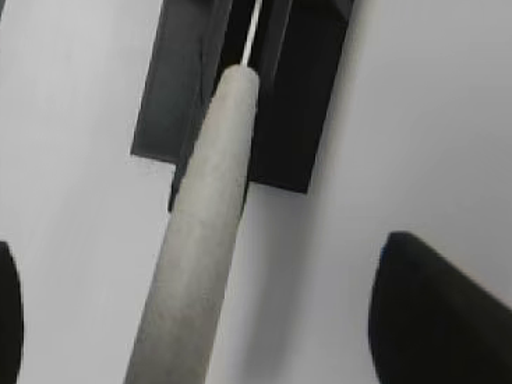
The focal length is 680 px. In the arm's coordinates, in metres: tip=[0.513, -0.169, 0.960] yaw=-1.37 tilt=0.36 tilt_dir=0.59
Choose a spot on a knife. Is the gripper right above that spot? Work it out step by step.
Knife: at (183, 330)
Spot straight below the gripper: (217, 246)
Gap right in the picture ≈ -0.008 m
Gap up in the picture ≈ -0.019 m
Picture right, in the arm's axes = (cos(yaw), sin(yaw)) = (cos(-1.37), sin(-1.37)) = (0.199, -0.980)
Picture up, in the arm's axes = (-sin(yaw), cos(yaw)) = (0.980, 0.199)
Move = gap right · picture right + gap up · picture up = -0.008 · (0.199, -0.980) + (-0.019) · (0.980, 0.199) = (-0.020, 0.004) m
New position = tip + move = (0.513, -0.169) + (-0.020, 0.004) = (0.493, -0.165) m
Distance to move = √((-0.020)² + 0.004²) = 0.02040 m
Lined up (within 0.02 m)? 0.02040 ≥ 0.02, so no
